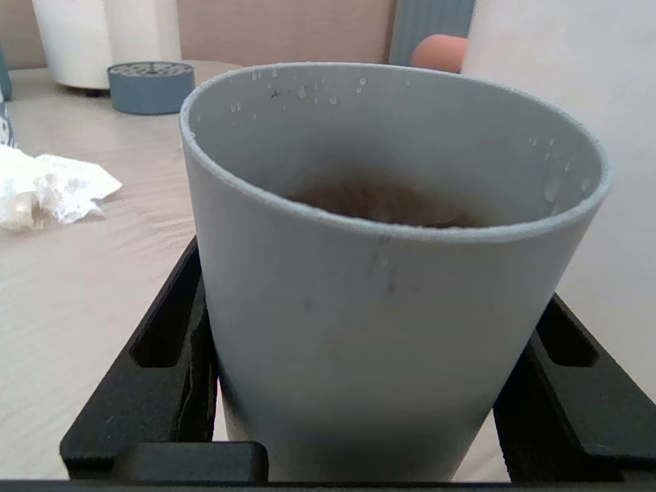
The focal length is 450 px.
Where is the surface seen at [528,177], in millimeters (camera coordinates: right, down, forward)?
(40, -14, 92)

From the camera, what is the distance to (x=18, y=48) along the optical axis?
2.604 ft

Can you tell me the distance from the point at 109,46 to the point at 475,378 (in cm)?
73.3

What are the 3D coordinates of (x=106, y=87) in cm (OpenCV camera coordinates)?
(-34.8, -24.9, 67.6)

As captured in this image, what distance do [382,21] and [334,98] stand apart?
1431 mm

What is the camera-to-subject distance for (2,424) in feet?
0.643

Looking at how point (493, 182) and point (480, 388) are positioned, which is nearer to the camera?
point (480, 388)

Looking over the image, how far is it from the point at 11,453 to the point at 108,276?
13.9 centimetres

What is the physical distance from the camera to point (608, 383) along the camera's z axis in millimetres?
74

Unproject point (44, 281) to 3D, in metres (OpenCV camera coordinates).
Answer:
(-0.195, 0.025, 0.292)

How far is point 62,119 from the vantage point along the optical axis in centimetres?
60.4

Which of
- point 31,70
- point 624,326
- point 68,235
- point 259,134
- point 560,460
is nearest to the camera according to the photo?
point 560,460

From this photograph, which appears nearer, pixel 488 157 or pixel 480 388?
pixel 480 388

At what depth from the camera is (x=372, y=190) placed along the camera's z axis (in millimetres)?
120

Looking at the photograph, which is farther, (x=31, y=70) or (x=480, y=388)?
(x=31, y=70)

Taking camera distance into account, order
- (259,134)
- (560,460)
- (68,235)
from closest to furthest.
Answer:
1. (560,460)
2. (259,134)
3. (68,235)

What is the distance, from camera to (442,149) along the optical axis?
0.359ft

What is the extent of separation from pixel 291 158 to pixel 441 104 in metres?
0.038

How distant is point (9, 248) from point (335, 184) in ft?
1.047

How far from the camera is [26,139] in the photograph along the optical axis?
526mm

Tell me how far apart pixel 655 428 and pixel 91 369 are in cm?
24.3

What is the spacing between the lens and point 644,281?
0.203 metres

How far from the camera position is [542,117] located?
0.287ft
